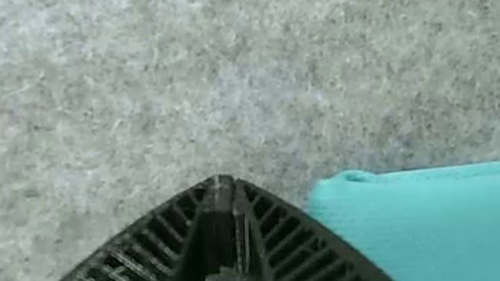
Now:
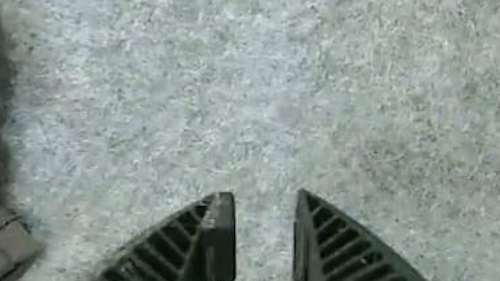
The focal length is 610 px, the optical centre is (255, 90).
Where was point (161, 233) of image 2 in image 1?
on the gripper
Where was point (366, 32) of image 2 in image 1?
out of view
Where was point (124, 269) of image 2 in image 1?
on the gripper
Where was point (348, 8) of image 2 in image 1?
out of view
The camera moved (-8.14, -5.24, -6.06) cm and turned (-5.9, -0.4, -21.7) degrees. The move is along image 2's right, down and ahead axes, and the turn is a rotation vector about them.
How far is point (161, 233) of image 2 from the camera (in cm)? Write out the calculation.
Same point in image 1: it moves with the camera, so can't triangulate
Estimated depth ≈ 11.0 cm
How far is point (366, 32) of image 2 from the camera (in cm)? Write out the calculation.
Same point in image 1: out of view, so can't triangulate
Estimated depth ≈ 18.9 cm
